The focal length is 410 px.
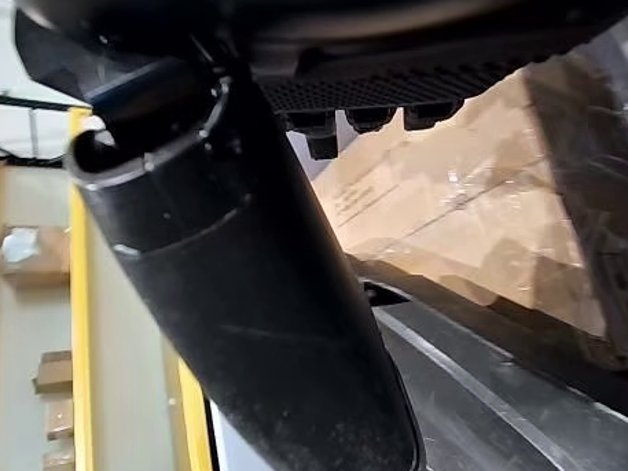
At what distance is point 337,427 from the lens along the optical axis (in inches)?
3.02

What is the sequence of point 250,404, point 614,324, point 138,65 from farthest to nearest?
point 614,324 → point 250,404 → point 138,65

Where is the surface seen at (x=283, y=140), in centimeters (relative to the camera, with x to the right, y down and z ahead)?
(-0.4, -1.4, 6.1)

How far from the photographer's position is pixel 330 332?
67 millimetres

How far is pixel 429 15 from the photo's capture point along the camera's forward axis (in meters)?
0.047

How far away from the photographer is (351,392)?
7.3 centimetres

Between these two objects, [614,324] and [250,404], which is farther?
[614,324]

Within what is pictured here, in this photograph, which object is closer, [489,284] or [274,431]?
[274,431]

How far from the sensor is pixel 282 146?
61 millimetres

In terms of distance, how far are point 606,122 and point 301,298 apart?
0.175 metres

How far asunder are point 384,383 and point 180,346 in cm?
3.8

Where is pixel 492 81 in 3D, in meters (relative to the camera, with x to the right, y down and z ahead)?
(0.029, -0.025, 0.066)

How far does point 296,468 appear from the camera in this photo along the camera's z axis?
0.080 meters

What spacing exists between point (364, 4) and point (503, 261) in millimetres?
162

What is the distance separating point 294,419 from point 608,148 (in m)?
0.171

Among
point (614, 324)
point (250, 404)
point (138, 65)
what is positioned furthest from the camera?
point (614, 324)

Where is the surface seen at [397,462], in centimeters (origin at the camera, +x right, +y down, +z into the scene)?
(1.7, 4.7, 8.5)

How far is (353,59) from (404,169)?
0.193 m

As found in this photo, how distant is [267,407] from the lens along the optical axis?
2.81 inches

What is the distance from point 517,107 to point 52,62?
0.181 m

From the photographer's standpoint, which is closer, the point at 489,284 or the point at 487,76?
the point at 487,76

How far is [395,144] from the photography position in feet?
0.815

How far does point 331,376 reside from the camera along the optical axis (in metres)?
0.071
